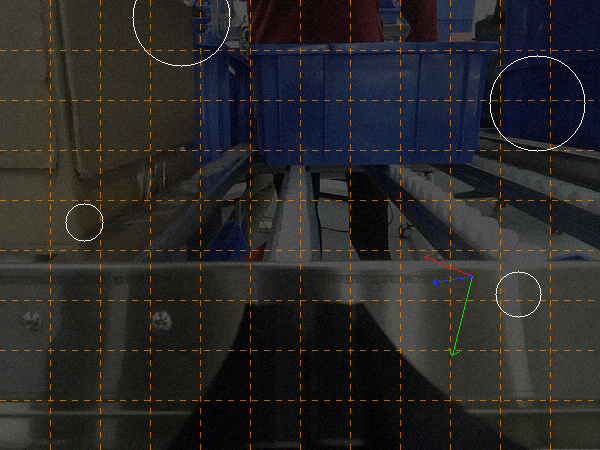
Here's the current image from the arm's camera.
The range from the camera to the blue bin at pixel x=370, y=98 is 70.6 centimeters.
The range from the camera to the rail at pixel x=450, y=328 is 21.2 centimeters.
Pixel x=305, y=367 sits 9.5 centimeters from the camera.
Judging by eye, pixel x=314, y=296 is 22.5 centimeters from the camera.
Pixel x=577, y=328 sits 21.8 centimeters from the camera.
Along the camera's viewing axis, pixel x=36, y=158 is 28.8 centimeters out.
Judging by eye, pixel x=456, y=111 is 71.1 centimeters from the camera.
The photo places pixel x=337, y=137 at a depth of 72.5 centimeters.
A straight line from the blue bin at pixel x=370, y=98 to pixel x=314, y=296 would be 53.4 centimeters long.
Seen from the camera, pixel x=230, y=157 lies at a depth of 70.3 centimeters.
